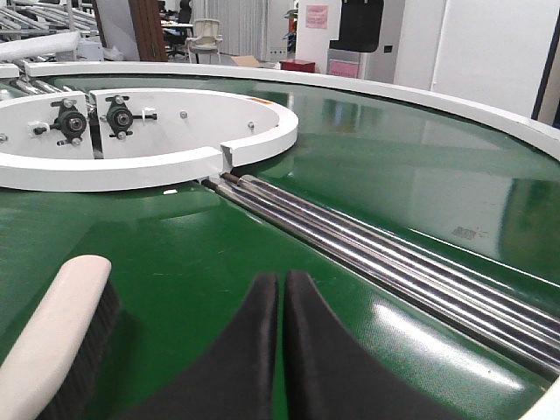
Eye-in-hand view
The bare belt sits 35.2 cm from the gripper's fingertips.
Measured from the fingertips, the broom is 19.9 cm away.
